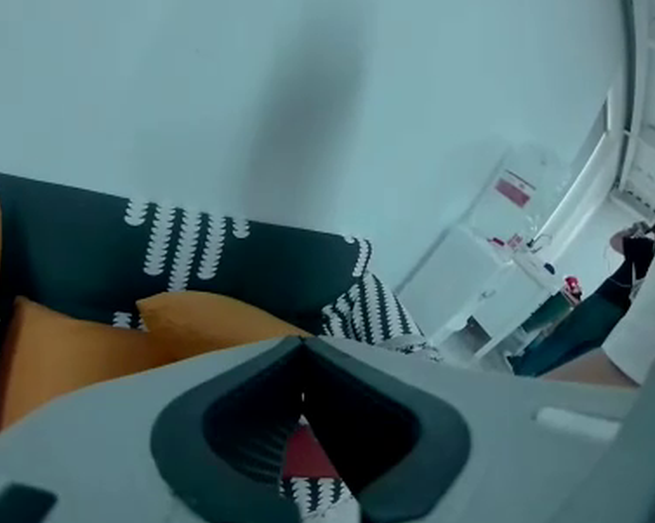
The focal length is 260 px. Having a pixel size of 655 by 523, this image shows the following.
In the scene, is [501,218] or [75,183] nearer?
[75,183]

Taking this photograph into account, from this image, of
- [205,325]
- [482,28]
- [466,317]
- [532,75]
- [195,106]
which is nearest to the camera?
[205,325]

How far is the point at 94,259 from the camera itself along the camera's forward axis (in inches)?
19.09

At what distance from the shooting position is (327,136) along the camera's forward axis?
2.069 feet

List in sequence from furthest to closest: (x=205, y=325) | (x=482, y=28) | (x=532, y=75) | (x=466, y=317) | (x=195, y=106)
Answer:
(x=466, y=317) → (x=532, y=75) → (x=482, y=28) → (x=195, y=106) → (x=205, y=325)

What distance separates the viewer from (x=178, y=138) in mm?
472

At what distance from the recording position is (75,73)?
28.2cm

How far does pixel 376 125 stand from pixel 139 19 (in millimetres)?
625

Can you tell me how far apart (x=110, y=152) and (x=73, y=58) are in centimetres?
21.1

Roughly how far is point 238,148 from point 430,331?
1.18 metres

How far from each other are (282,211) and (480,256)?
87.8 centimetres

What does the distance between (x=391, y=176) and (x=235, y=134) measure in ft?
1.73

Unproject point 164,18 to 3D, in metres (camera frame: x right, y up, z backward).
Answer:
(-0.296, 0.435, -0.296)

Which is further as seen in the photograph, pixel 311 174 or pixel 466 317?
pixel 466 317

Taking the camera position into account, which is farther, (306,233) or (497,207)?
(497,207)

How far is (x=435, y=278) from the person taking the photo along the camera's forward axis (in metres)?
1.26

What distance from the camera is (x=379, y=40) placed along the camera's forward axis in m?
0.50

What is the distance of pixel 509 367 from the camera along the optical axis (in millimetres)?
2214

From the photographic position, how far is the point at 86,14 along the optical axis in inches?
8.63

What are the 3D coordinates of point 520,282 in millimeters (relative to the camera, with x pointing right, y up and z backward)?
(1419, -200, -1763)

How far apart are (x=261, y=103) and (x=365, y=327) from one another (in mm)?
794

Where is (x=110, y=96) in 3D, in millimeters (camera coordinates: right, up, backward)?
(-426, 308, -346)

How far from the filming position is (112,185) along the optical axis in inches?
18.43
